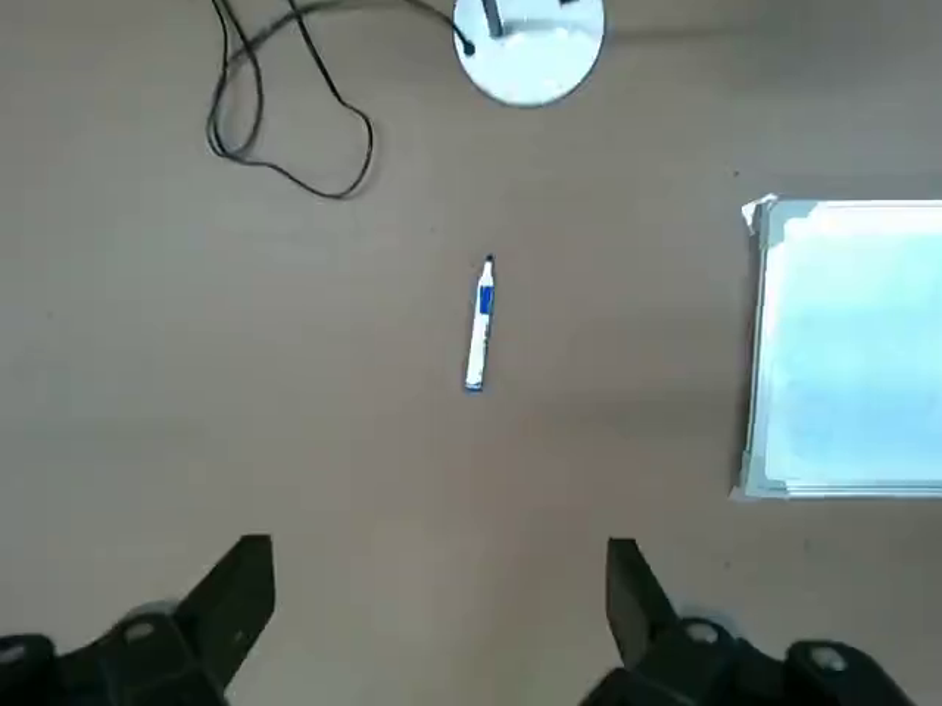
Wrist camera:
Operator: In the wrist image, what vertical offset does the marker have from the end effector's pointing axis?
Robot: 1.3 inches up
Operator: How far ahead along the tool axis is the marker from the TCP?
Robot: approximately 16.8 inches
